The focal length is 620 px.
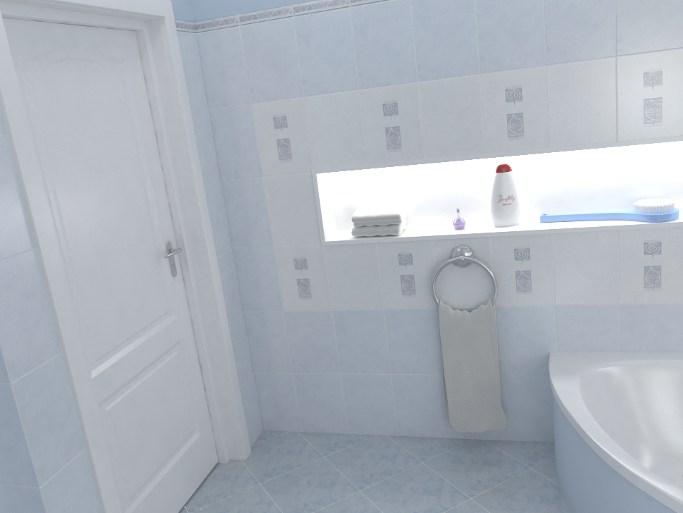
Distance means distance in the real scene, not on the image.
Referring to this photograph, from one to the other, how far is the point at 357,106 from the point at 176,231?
964 millimetres

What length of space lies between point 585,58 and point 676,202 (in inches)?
29.4

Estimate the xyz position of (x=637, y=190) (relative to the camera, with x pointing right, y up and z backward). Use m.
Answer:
(1.26, 0.28, -2.67)

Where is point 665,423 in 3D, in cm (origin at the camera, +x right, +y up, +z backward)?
(131, -68, -255)

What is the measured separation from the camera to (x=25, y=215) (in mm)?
1800

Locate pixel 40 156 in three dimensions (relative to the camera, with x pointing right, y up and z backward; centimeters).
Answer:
(-98, 33, -203)

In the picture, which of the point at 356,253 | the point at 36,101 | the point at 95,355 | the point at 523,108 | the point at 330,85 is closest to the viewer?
the point at 36,101

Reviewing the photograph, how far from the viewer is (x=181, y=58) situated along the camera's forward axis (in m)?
2.64

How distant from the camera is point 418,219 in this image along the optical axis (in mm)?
2956

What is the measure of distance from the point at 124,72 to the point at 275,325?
4.45ft

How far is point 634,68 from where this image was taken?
237 cm

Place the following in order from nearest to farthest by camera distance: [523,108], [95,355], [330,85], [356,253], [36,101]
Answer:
1. [36,101]
2. [95,355]
3. [523,108]
4. [330,85]
5. [356,253]

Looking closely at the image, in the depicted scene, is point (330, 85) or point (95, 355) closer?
point (95, 355)

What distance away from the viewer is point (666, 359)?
2.58 meters

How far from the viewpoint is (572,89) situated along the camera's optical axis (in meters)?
2.45

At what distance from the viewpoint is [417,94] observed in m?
2.61

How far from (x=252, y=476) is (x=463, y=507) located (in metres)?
0.99

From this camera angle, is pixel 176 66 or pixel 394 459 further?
pixel 394 459

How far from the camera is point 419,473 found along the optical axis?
2771 mm

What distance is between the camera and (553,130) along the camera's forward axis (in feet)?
8.24

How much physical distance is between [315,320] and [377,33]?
1340mm

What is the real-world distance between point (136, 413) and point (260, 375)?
85cm
